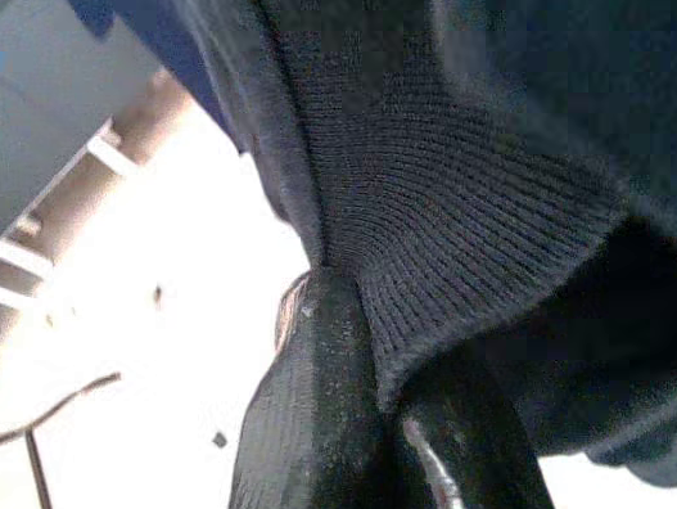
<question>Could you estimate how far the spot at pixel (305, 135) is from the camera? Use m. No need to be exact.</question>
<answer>0.09 m</answer>
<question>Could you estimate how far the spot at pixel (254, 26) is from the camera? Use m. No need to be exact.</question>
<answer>0.08 m</answer>
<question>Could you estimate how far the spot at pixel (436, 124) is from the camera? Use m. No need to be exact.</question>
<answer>0.07 m</answer>
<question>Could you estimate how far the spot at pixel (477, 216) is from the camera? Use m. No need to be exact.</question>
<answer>0.06 m</answer>
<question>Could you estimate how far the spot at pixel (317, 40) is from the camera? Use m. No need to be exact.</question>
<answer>0.08 m</answer>
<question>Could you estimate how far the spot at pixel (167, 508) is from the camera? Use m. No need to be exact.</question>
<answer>0.90 m</answer>
